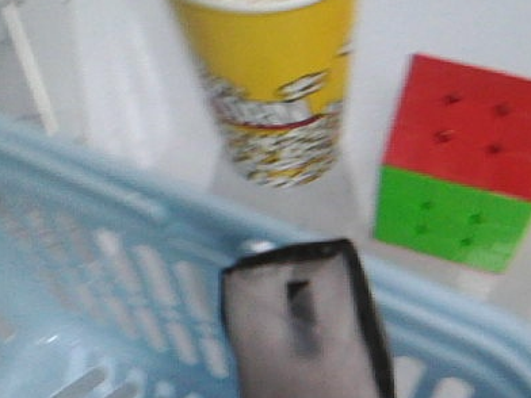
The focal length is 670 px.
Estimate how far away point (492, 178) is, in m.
0.364
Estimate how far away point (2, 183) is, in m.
0.274
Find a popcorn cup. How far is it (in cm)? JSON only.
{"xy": [271, 58], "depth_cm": 33.4}
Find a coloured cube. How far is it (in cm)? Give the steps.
Position in the image: (470, 134)
Endpoints: (443, 257), (487, 70)
Size in the image = √((487 − 443)² + (257 − 70)²) = 192 px
True size ≈ 11.7 cm
Distance = focal length × true size ÷ size in the image = 670 × 11.7 ÷ 192 = 40.8 cm
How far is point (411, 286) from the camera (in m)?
0.229
